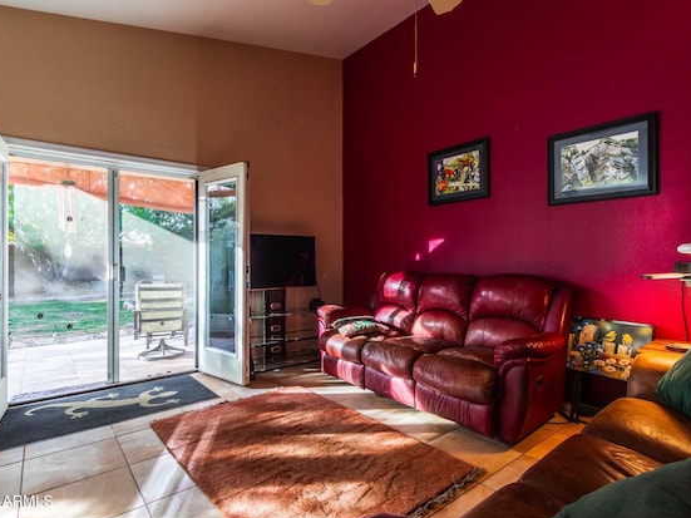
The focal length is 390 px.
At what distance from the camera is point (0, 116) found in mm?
3351

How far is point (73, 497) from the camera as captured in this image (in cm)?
207

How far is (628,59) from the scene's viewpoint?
263cm

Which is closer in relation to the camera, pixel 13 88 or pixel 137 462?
pixel 137 462

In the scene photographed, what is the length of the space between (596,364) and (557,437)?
1.85 feet

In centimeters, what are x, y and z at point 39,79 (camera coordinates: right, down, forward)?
(-261, -154, 351)

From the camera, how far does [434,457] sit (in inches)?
91.0

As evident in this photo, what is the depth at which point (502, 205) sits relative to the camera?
3420 mm

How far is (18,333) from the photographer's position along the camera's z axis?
4111mm

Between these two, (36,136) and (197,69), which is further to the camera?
(197,69)

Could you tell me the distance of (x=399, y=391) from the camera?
3.04 metres

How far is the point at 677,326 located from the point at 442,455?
1.73 m

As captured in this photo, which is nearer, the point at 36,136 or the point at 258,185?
the point at 36,136

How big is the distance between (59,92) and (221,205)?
1.63m

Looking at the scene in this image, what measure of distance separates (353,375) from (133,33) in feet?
12.7

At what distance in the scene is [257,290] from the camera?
429 centimetres

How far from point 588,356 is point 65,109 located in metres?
4.73

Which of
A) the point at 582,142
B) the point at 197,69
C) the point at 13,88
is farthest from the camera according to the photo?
the point at 197,69

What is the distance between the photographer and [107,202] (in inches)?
154

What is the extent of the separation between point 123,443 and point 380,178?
3.50 metres

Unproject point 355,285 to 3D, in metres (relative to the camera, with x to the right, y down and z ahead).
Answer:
(0.14, 0.34, 5.06)

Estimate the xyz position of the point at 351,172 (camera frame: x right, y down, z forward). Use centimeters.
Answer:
(9, -112, 511)

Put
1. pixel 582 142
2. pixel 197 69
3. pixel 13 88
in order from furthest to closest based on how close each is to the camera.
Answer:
pixel 197 69 > pixel 13 88 > pixel 582 142
